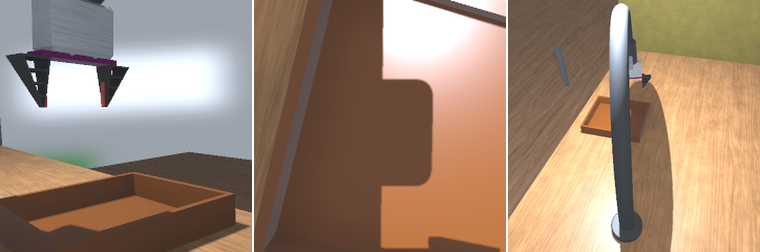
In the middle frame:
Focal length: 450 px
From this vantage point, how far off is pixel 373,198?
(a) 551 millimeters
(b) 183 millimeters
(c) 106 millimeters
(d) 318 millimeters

(d)

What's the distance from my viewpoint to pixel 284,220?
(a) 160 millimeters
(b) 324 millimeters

(b)

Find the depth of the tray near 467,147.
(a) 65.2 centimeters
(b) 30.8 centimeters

(b)

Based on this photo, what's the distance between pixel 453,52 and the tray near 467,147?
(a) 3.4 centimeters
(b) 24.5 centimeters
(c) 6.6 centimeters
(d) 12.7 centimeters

(c)

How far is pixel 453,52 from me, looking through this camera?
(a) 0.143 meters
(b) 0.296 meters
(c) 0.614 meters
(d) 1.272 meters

(b)

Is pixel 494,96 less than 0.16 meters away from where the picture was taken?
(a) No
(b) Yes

(a)

